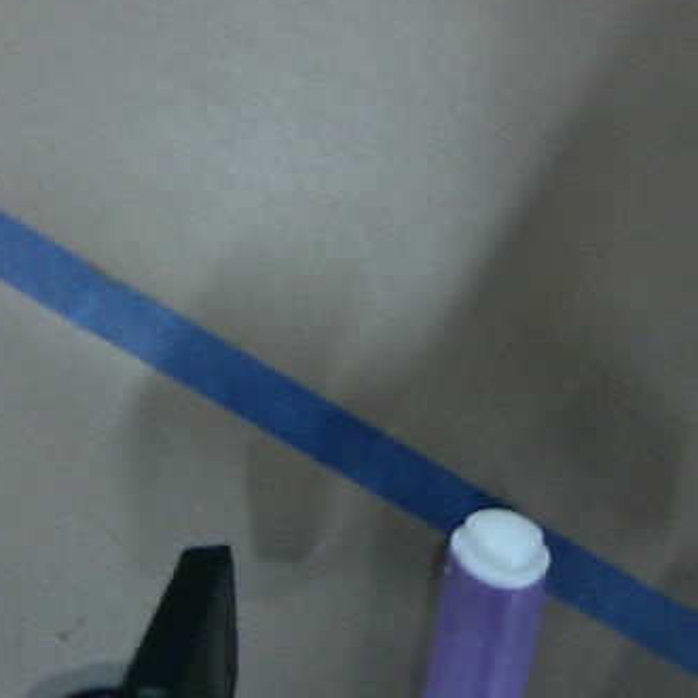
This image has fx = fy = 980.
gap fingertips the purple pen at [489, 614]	1.2 cm
